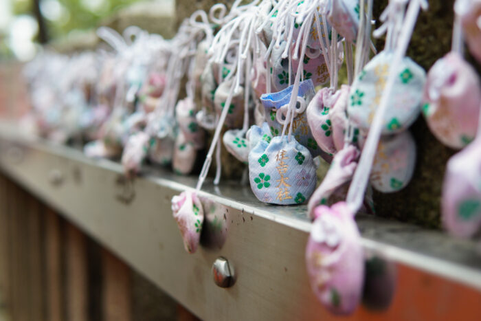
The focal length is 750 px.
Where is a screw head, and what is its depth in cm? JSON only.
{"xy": [222, 273], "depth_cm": 44.2}
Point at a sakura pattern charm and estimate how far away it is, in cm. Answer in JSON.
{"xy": [336, 258], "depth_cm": 32.9}
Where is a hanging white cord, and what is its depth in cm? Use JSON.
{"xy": [297, 78], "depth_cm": 41.3}
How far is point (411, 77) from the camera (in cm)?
34.5
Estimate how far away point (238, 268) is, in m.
0.436
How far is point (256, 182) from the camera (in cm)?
43.5
